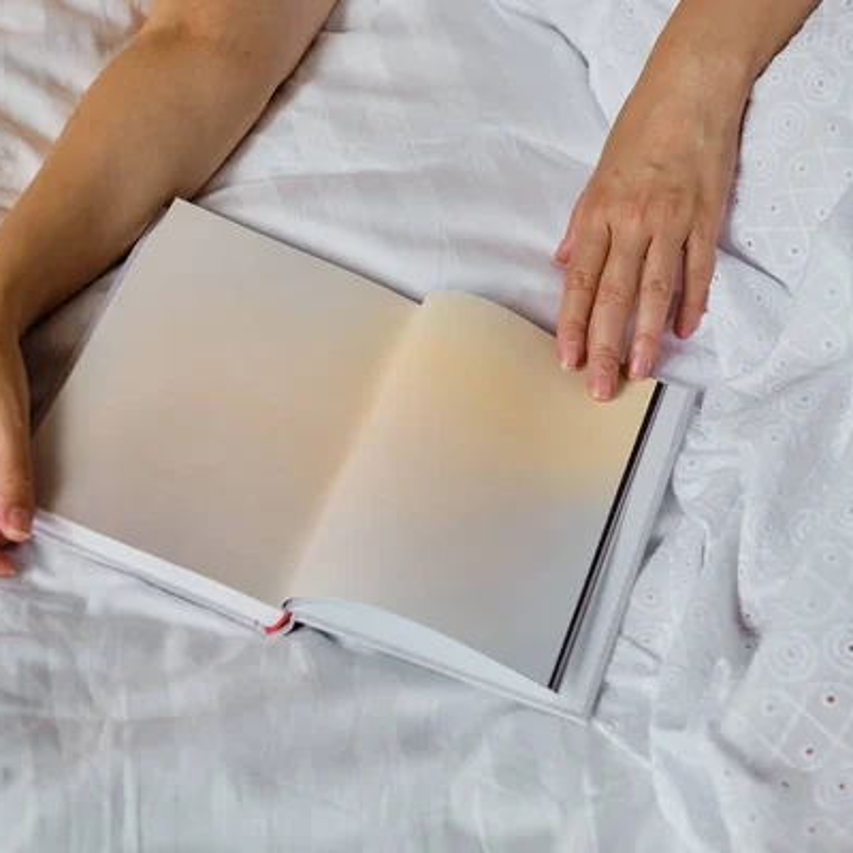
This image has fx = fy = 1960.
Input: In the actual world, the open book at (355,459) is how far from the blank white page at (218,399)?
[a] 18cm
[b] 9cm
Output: [b]
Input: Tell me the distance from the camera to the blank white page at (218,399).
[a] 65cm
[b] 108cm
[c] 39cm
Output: [b]
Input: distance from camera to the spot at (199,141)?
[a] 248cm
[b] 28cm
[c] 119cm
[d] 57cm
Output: [c]
